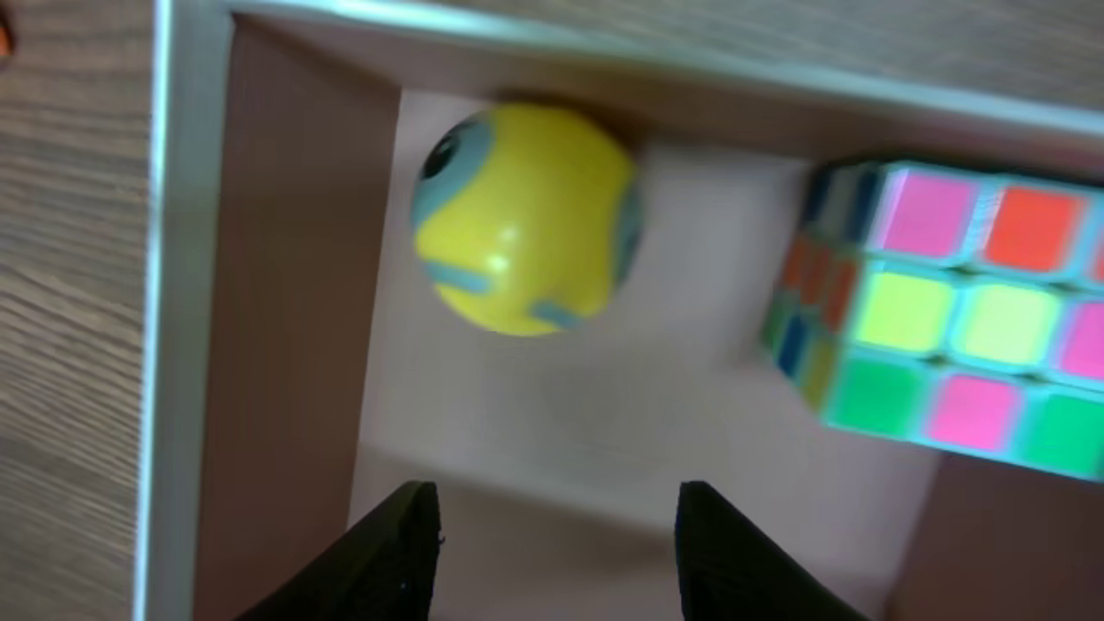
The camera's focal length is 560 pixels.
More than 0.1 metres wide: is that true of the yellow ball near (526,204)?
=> No
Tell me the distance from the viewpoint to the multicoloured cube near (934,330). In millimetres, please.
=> 113 millimetres
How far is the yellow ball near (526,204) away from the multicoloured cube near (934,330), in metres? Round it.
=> 0.09 metres
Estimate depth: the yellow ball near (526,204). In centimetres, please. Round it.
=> 12 centimetres
